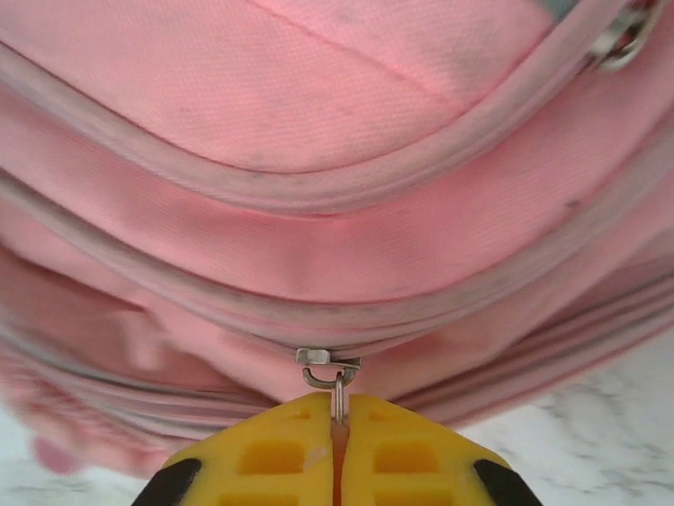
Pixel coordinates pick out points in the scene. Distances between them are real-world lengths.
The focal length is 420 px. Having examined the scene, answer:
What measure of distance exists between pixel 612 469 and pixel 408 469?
0.123 meters

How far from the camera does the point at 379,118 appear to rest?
9.0 centimetres

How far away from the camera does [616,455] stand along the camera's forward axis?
14.9cm

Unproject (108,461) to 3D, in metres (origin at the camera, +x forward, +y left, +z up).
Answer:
(0.166, 0.092, -0.082)

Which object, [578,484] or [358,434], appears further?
[578,484]

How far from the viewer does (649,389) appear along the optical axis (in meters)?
0.149

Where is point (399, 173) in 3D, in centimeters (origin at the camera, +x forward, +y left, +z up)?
(9.1, -1.4, 1.8)

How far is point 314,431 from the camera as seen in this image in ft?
0.240

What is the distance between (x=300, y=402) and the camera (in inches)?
3.35

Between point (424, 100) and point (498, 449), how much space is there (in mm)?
133

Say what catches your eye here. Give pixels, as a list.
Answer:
- slider [328,361]

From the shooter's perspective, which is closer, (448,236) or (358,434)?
(358,434)

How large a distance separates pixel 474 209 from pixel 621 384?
10.5 cm

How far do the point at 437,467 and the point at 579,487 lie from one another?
0.124m

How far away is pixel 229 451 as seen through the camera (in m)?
0.067

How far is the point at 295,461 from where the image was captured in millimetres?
70

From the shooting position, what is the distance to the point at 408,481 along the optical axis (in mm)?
59

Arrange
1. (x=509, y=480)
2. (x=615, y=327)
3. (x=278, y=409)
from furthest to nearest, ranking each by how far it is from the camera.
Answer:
(x=615, y=327) → (x=278, y=409) → (x=509, y=480)
